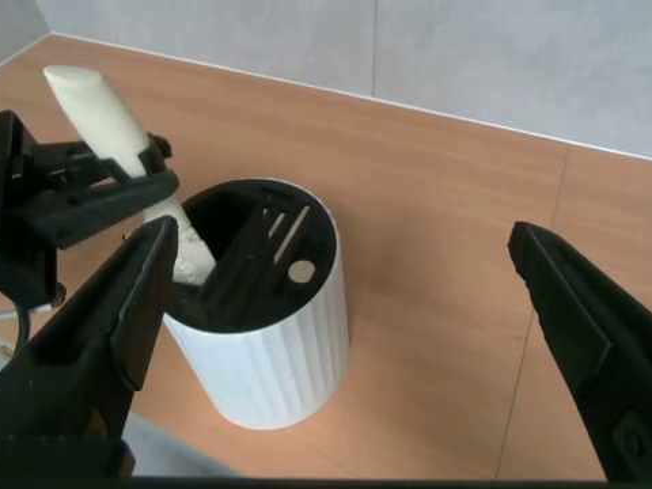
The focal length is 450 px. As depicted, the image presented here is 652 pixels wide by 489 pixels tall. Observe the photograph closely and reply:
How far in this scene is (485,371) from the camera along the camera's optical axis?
483 mm

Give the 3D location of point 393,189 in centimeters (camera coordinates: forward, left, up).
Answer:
(65.7, -9.8, 8.1)

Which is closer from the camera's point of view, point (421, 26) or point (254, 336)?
point (254, 336)

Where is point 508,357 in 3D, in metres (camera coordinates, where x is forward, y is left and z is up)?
(0.491, -0.200, -0.124)

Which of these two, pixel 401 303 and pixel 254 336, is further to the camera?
pixel 401 303

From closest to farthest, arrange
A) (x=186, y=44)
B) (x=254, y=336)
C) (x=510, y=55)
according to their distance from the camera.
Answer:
(x=254, y=336) < (x=510, y=55) < (x=186, y=44)

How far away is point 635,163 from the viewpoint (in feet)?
2.151

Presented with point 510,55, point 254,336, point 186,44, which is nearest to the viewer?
point 254,336

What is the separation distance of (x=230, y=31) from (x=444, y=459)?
74.0 cm

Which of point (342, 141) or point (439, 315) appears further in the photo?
point (342, 141)

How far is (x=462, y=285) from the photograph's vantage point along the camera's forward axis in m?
0.552

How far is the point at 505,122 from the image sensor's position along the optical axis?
68.9 cm

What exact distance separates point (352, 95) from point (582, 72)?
0.353m

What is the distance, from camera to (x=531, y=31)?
57.8 cm

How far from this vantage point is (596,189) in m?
0.624

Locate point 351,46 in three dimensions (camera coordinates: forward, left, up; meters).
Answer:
(0.702, -0.039, 0.313)

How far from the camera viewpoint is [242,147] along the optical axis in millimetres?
740

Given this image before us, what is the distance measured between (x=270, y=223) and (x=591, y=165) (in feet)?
1.744

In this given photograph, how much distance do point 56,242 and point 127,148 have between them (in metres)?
0.068

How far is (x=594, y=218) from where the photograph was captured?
600 mm

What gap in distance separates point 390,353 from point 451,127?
1.342 feet

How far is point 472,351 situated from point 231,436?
274mm

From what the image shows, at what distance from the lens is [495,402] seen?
0.462 metres
